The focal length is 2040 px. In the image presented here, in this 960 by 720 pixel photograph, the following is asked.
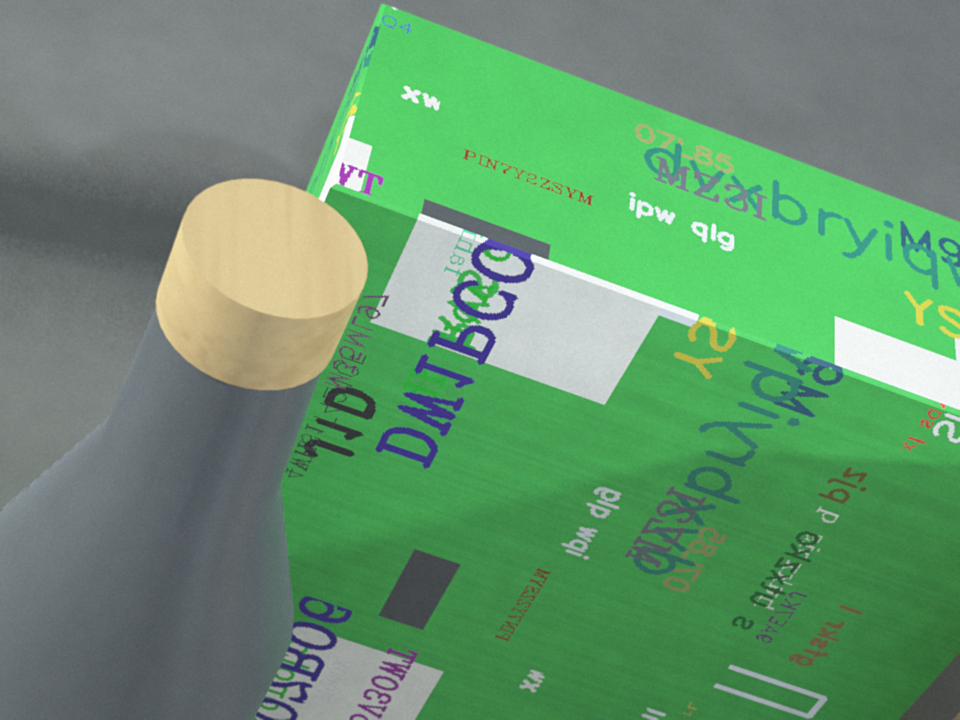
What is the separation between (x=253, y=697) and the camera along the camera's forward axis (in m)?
0.375

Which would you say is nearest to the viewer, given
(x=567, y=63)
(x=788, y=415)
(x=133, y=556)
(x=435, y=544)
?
(x=133, y=556)

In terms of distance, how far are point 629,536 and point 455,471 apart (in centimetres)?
4.0

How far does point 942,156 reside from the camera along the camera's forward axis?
0.834m

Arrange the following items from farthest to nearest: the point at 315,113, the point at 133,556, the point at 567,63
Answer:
1. the point at 567,63
2. the point at 315,113
3. the point at 133,556

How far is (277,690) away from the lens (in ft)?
1.576

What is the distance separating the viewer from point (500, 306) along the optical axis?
388 mm

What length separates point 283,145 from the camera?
2.280ft

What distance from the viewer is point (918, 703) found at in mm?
625

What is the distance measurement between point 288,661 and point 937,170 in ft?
1.465

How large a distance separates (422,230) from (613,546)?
9.2 cm

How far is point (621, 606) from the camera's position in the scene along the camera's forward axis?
0.444m

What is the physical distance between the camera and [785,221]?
41.4 cm

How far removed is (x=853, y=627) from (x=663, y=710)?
0.053m

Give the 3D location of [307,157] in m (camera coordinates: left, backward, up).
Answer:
(0.059, -0.695, 0.069)

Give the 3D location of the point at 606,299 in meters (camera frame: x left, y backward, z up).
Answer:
(-0.024, -0.383, 0.011)

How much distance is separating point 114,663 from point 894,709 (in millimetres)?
188

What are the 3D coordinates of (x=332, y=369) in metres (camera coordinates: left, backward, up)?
(0.029, -0.405, -0.002)

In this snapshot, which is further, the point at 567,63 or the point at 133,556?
the point at 567,63

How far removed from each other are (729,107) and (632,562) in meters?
0.402

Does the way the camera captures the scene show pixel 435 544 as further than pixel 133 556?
Yes

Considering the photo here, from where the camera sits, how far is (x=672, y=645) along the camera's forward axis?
1.480ft

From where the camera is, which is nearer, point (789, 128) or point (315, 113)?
point (315, 113)
